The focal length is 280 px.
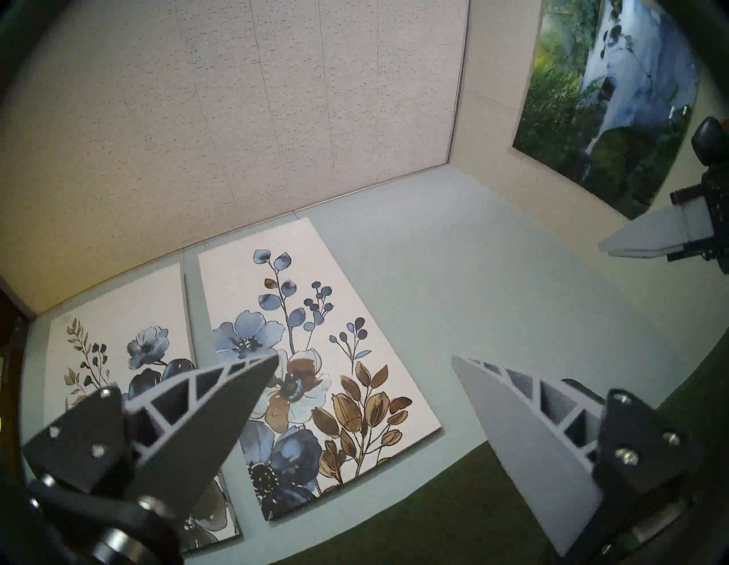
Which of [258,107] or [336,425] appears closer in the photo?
[336,425]

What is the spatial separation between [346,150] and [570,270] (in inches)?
55.05

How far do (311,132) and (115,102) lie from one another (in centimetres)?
93.3

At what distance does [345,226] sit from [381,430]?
105.7 centimetres

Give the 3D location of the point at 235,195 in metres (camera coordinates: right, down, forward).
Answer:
(-0.697, -0.481, 1.444)

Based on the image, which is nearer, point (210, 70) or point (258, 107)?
point (210, 70)

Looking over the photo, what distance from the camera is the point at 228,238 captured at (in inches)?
60.07

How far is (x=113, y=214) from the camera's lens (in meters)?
1.165

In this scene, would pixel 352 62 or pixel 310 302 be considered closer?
pixel 310 302

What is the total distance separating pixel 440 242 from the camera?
1.453 meters

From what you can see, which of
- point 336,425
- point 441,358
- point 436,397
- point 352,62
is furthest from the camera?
point 352,62

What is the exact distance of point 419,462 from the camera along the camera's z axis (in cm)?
81.8

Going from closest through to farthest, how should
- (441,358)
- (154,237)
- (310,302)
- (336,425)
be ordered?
(336,425)
(441,358)
(310,302)
(154,237)

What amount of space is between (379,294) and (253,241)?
28.20 inches

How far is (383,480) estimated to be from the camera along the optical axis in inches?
31.03

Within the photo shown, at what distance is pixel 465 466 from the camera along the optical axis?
21.33 inches

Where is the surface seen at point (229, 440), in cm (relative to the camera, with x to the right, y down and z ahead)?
(-4.3, 5.0, 8.2)

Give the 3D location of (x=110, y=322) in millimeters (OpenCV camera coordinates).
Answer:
(-1166, 180, 1098)

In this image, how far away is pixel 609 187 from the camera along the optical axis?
3.625 feet

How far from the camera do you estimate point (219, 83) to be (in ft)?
3.472

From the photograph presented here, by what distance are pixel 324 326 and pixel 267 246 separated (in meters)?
0.564

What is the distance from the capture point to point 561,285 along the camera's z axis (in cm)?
126.7

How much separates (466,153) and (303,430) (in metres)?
1.920
